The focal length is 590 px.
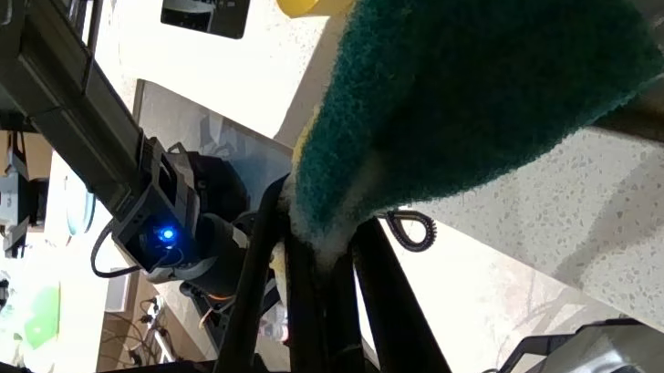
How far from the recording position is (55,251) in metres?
1.510

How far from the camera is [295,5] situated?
0.629 m

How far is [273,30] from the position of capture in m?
0.711

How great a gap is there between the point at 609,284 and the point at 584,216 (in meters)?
0.045

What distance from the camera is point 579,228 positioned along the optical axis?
15.55 inches

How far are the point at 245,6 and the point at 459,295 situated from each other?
0.859m

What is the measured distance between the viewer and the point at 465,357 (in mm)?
1305

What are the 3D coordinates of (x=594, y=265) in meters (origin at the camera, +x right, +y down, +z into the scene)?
(0.163, 0.050, 0.386)

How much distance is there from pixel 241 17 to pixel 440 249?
0.839 meters

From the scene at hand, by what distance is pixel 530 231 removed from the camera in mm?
423

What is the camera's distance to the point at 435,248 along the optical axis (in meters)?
1.435

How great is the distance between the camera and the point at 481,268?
1.329 metres

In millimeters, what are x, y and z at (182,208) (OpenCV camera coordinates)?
(-154, 22, 596)

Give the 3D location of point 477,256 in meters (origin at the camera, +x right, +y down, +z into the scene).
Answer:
(0.319, 0.157, 1.344)

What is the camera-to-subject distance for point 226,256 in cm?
64.4

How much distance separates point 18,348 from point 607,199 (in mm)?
1567

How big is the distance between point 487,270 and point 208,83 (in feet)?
2.530
